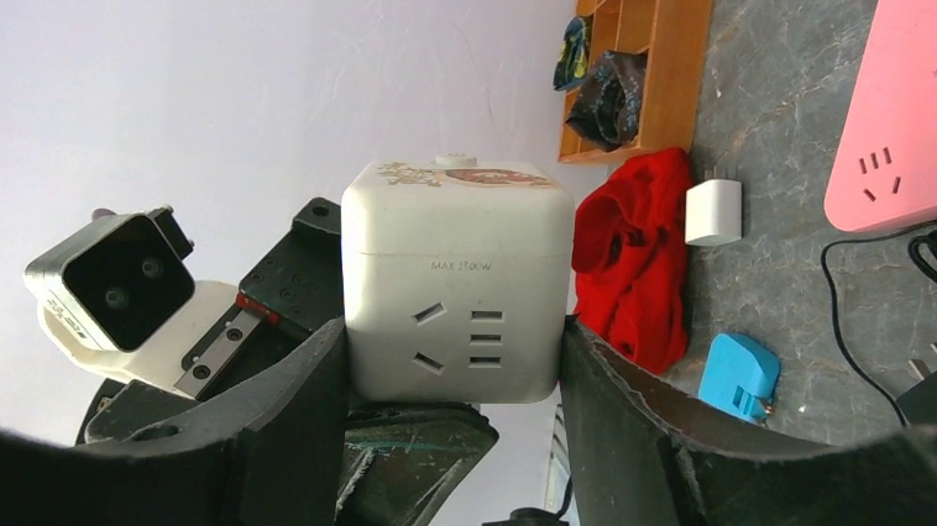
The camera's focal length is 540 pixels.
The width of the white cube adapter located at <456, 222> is 5.5 centimetres.
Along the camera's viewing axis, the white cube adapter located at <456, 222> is 12.7 centimetres out.
